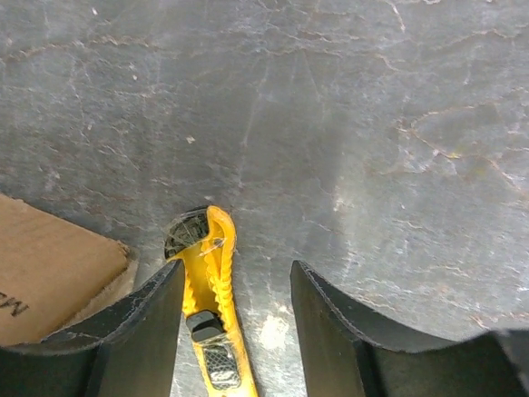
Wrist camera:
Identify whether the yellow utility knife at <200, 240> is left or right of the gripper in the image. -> The answer is left.
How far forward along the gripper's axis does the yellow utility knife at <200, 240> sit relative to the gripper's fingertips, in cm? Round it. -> 1 cm or so.
